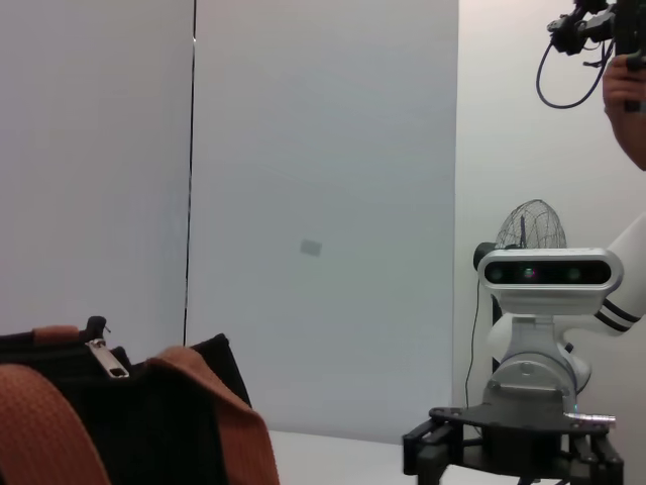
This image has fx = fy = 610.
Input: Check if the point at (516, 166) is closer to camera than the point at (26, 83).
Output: no
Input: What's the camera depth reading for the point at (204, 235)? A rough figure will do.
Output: 93 cm
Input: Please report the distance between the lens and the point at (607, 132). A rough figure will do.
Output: 226 cm
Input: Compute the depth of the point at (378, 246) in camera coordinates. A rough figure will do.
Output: 86 cm
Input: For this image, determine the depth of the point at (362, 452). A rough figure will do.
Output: 81 cm
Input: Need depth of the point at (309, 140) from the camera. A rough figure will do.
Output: 88 cm
